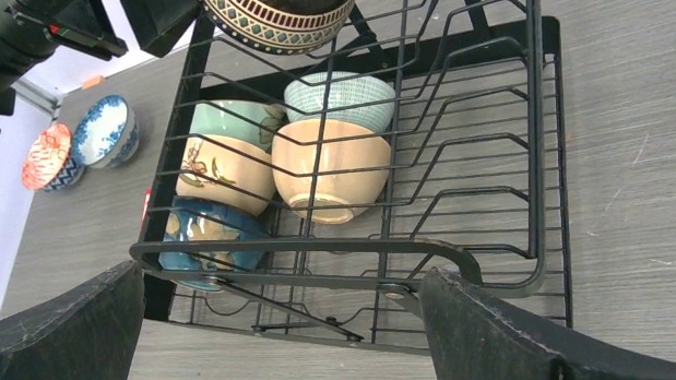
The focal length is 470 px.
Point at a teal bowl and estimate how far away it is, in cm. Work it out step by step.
Location: (216, 121)
Opposite edges: (235, 138), (244, 101)
Apparent size = √((244 - 235)² + (138 - 101)²) = 38 px
Actual size ≈ 3.9 cm
Depth = focal length × actual size / apparent size = 470 × 3.9 / 38 = 48.2 cm
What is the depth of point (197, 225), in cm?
42.8
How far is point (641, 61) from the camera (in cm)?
40.2
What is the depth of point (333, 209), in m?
0.425
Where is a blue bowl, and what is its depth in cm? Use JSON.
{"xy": [191, 227], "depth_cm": 42.8}
